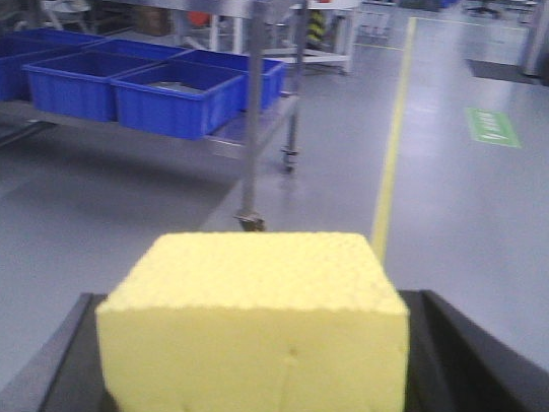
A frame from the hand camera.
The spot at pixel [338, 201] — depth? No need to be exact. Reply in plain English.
Its depth is about 2.2 m.

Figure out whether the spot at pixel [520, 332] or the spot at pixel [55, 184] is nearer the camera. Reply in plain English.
The spot at pixel [520, 332], by the look of it.

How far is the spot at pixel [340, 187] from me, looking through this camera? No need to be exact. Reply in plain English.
2.3 m from the camera.

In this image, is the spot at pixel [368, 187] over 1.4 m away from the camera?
Yes

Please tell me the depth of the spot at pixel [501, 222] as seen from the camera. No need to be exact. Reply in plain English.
Approximately 2.2 m.

